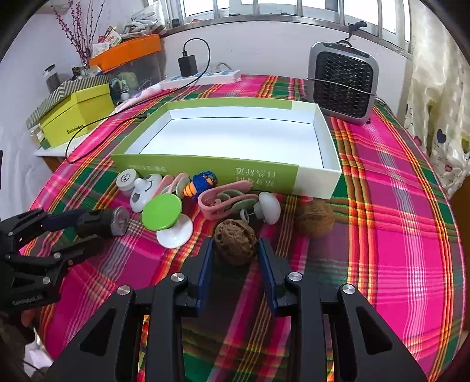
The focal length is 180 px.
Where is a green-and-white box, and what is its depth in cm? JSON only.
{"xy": [278, 145], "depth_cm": 20.7}
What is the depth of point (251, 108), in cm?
24.3
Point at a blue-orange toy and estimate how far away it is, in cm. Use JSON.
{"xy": [203, 182], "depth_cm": 15.2}
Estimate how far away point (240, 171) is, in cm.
15.0
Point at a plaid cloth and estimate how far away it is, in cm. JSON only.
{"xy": [232, 341], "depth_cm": 8.9}
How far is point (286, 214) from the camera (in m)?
0.15
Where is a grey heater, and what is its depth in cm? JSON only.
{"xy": [343, 75], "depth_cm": 18.8}
